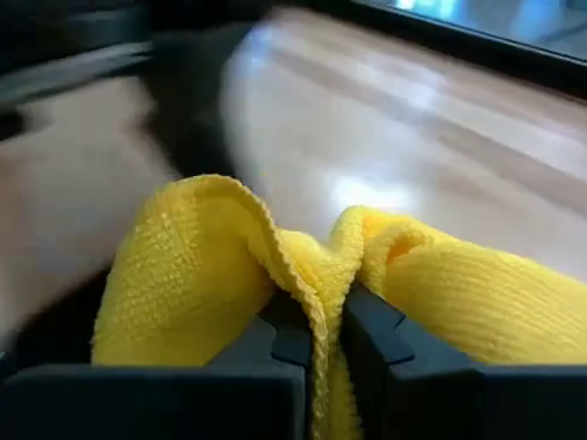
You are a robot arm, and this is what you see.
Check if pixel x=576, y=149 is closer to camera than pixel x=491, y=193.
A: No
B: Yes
A: No
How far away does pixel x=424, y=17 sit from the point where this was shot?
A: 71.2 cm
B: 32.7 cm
B: 32.7 cm
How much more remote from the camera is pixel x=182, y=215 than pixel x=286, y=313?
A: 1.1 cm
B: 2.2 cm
B: 2.2 cm
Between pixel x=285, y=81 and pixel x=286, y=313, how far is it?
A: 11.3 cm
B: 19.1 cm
B: 19.1 cm
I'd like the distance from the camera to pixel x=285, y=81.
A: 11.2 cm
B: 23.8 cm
B: 23.8 cm
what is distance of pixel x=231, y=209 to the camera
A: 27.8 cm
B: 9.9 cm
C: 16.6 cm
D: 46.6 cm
B: 9.9 cm
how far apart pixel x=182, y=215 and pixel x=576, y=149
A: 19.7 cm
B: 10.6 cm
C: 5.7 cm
A: 19.7 cm
